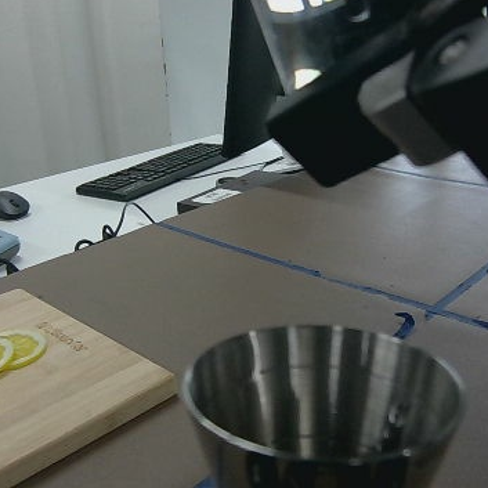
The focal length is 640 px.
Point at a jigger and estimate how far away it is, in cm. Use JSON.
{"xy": [325, 425], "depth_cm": 13.7}
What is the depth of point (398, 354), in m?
0.13
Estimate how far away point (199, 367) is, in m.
0.12
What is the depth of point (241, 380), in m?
0.13
